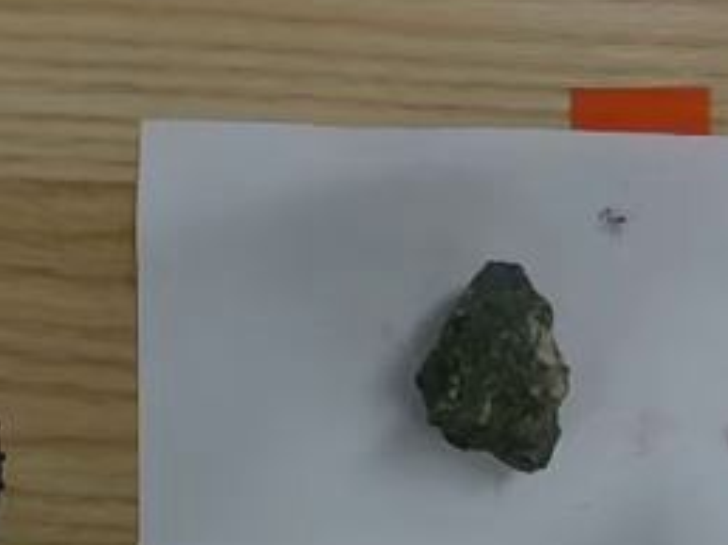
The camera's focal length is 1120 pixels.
Q: What's the distance to the smaller stone at (492, 379) from the camera position? No need to be exact.
A: Around 6in.
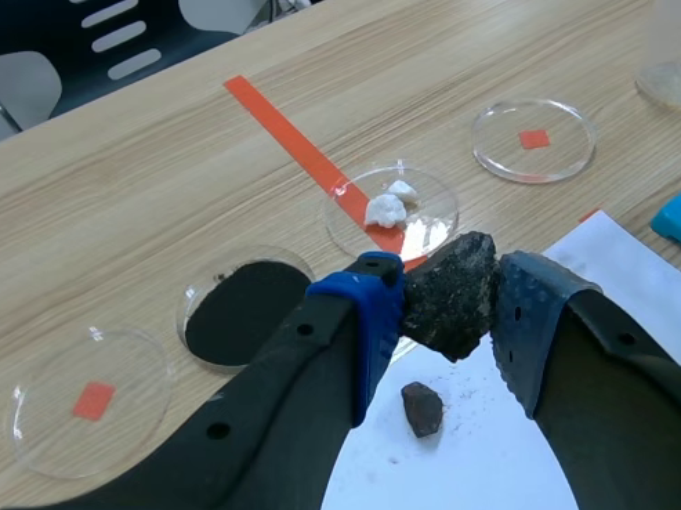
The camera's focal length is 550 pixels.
Q: What's the distance to the smaller stone at (424, 408) from the camera position? No need to be exact.
A: Around 11in.
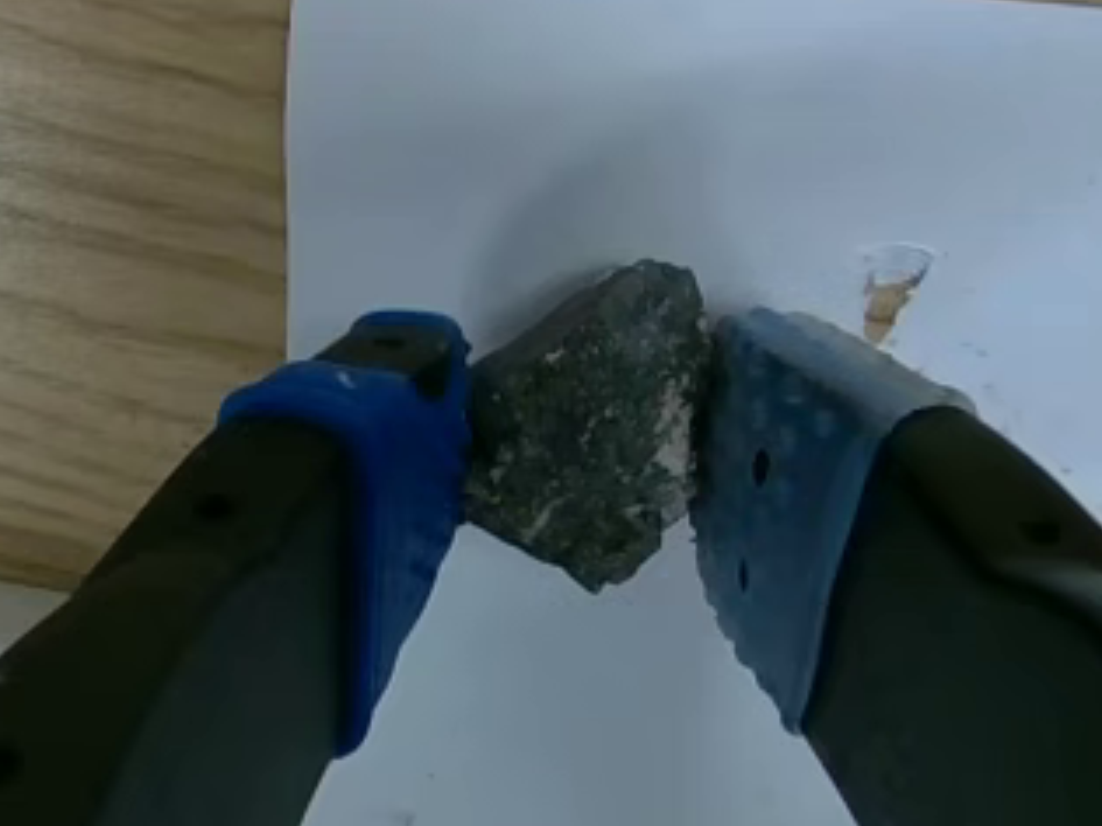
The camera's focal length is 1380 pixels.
Q: What's the distance to the dark grey mineral from the camera position? No need to be exact.
A: Around 5in.
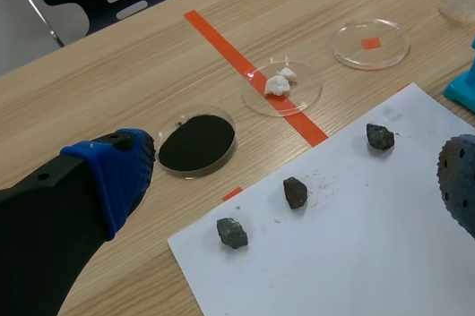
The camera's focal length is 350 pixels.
Q: What's the distance to the dark rock at (230, 231) from the camera position? No need to be exact.
A: Around 11in.
